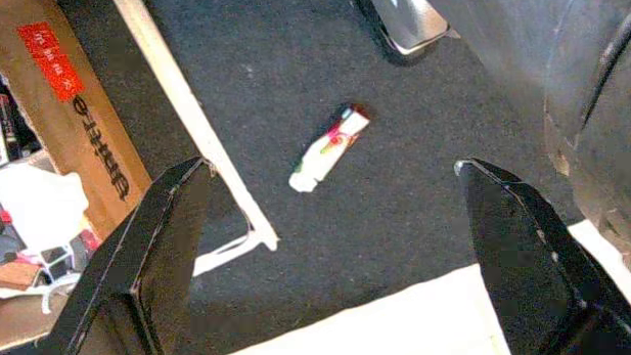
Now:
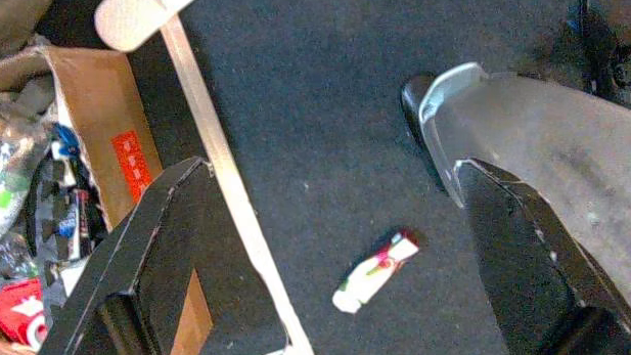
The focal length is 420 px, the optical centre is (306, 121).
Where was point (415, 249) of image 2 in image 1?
[366, 122]
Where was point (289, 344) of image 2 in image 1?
[252, 229]
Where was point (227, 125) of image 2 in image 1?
[155, 11]
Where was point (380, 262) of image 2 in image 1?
[333, 139]
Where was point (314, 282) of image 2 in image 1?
[269, 168]
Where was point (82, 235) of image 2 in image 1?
[8, 140]
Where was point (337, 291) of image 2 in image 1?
[293, 173]
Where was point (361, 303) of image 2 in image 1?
[317, 181]
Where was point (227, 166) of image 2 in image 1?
[162, 56]
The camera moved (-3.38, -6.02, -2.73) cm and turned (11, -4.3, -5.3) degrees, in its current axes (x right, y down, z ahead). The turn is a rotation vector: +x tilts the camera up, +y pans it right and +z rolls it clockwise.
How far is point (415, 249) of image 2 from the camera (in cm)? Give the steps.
Same point in image 1: (366, 122)
Lens distortion: small
Without the rotation = (366, 122) rotated by (-11, 4.3, 5.3) degrees = (396, 211)
Shift in y = 211 − 249 = -38 px
Pixels from centre = 211 − 121 = 90 px
Depth = (focal length × move down − pixels from centre × move ahead) ÷ shift = (420 × (-6.02) − 90 × (-2.73)) ÷ (-38) = (-2528.4 − (-245.7)) ÷ (-38) = -2282.7 ÷ (-38) = 60.1 cm
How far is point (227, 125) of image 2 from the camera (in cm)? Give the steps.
Same point in image 1: (155, 11)
Lens distortion: small
Without the rotation = (155, 11) rotated by (-11, 4.3, 5.3) degrees = (201, 84)
Shift in y = 84 − 125 = -41 px
Pixels from centre = 84 − 121 = -37 px
Depth = (focal length × move down − pixels from centre × move ahead) ÷ shift = (420 × (-6.02) − (-37) × (-2.73)) ÷ (-41) = (-2528.4 − 101.01) ÷ (-41) = -2629.41 ÷ (-41) = 64.1 cm
